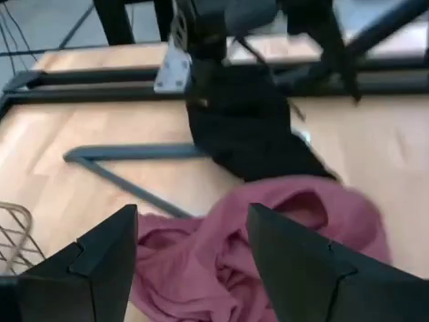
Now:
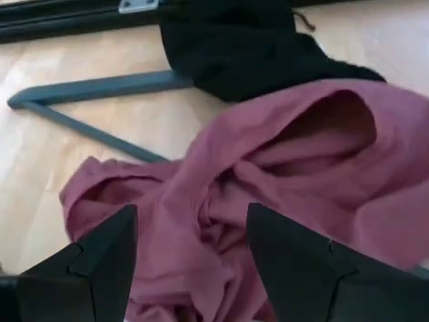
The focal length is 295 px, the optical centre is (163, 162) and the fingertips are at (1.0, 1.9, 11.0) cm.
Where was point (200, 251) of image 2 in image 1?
[216, 286]
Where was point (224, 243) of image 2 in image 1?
[231, 283]
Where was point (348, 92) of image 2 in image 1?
[312, 193]
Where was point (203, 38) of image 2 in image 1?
[220, 125]
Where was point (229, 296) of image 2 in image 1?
[233, 318]
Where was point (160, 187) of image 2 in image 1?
[188, 239]
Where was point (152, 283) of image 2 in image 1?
[183, 305]
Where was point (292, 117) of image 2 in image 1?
[276, 202]
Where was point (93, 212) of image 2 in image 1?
[141, 254]
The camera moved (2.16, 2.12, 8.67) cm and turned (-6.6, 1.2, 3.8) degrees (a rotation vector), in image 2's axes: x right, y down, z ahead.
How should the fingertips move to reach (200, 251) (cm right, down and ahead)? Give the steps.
Match in image 1: (216, 286)
Lens distortion: small, but there's too little parallax to triangulate reliably
Depth by eye ≈ 12.6 cm
Right of the camera = (x - centre x) · depth / focal length = (200 - 163) · 12.6 / 295 = 1.6 cm
Down from the camera = (y - centre y) · depth / focal length = (251 - 162) · 12.6 / 295 = 3.8 cm
Offset = (right, down, depth) - fingertips = (1.6, 3.8, 12.6) - (1.0, 1.9, 11.0) = (0.6, 1.9, 1.6) cm
If I closed now, would that point be between the fingertips? no
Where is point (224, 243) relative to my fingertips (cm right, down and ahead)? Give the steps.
Match in image 1: (231, 283)
Lens distortion: small
Without the rotation = (231, 283) rotated by (6.6, -1.2, -3.8) degrees = (228, 240)
Parallax in x = 228 - 224 = 4 px, too small to triangulate
Depth by eye ≈ 14.9 cm
Right of the camera = (x - centre x) · depth / focal length = (224 - 163) · 14.9 / 295 = 3.1 cm
Down from the camera = (y - centre y) · depth / focal length = (243 - 162) · 14.9 / 295 = 4.1 cm
Offset = (right, down, depth) - fingertips = (3.1, 4.1, 14.9) - (1.0, 1.9, 11.0) = (2.1, 2.2, 3.9) cm
If I closed now, would that point be between the fingertips? no
